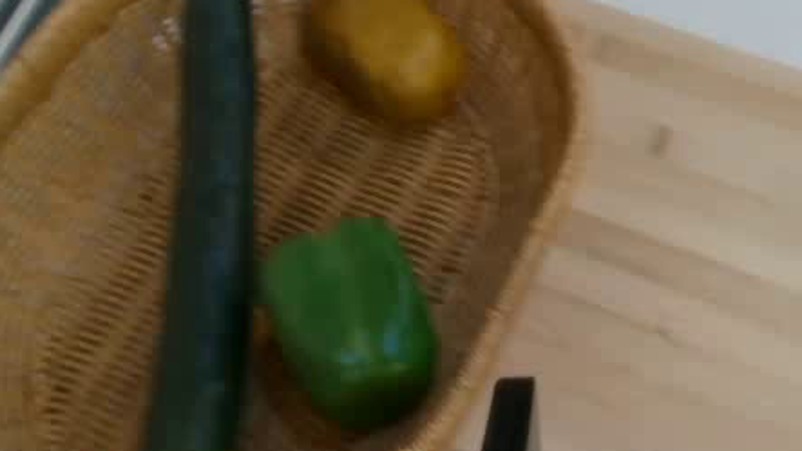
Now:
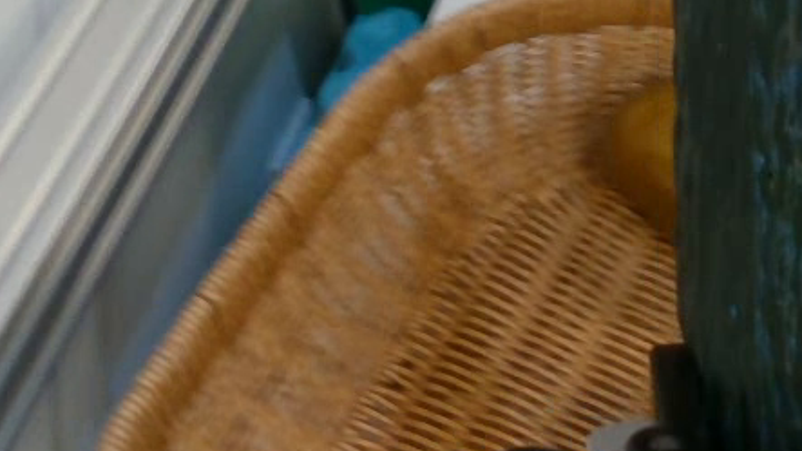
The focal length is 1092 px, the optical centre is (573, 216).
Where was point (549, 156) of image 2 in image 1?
[270, 45]
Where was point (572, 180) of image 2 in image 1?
[289, 63]
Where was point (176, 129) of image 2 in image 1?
[4, 49]
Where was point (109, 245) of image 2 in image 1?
out of view
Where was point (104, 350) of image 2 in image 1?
out of view
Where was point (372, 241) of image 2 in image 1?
[115, 104]
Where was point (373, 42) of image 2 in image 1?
out of view
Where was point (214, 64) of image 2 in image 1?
out of view
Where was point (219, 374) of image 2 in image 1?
out of view
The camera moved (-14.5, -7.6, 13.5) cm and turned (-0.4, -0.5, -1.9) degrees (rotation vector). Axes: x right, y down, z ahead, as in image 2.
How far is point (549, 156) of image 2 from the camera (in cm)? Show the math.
In image 1: (270, 45)
Lens distortion: small
With the camera's turn undone = (270, 45) rotated by (0.4, 0.5, 1.9) degrees = (286, 28)
Shift in x = 286 − 549 = -263 px
Pixels from centre = 286 − 573 = -287 px
Depth = (focal length × move right − pixels from centre × move ahead) ÷ shift = (1092 × (-14.5) − (-287) × 13.5) ÷ (-263) = (-15834 − (-3874.5)) ÷ (-263) = -11959.5 ÷ (-263) = 45.5 cm
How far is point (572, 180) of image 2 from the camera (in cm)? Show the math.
In image 1: (289, 63)
Lens distortion: small
With the camera's turn undone = (289, 63) rotated by (0.4, 0.5, 1.9) degrees = (304, 46)
Shift in x = 304 − 572 = -268 px
Pixels from centre = 304 − 573 = -269 px
Depth = (focal length × move right − pixels from centre × move ahead) ÷ shift = (1092 × (-14.5) − (-269) × 13.5) ÷ (-268) = (-15834 − (-3631.5)) ÷ (-268) = -12202.5 ÷ (-268) = 45.5 cm
